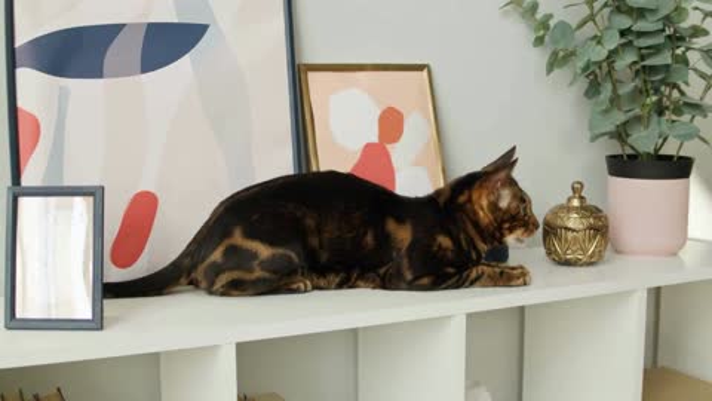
[request] How do the bengal cat at (x=350, y=238) and the pink plant pot at (x=648, y=205) compare, which is closer to the camera?
[reply] the bengal cat
[request] Give an estimate of the distance between the abstract painting at (x=374, y=124) and the bengal cat at (x=350, y=238). (Unit: cm)
[reply] 26 cm
[request] Work out how far the pink plant pot at (x=648, y=205) is from the gold decorative jar at (x=576, y=230). (Unit: cm)
[reply] 17 cm
[request] depth of the gold decorative jar at (x=576, y=230)
(Unit: cm)
[reply] 189 cm
[request] Looking at the picture, what's the actual width of the pink plant pot at (x=648, y=205) in cm?
[reply] 13 cm
[request] From this photo, how wide is the gold decorative jar at (x=576, y=230) in cm?
[reply] 9 cm
[request] width check, the abstract painting at (x=374, y=124) vs 40 cm: is it wider
Return a boolean.
[reply] false
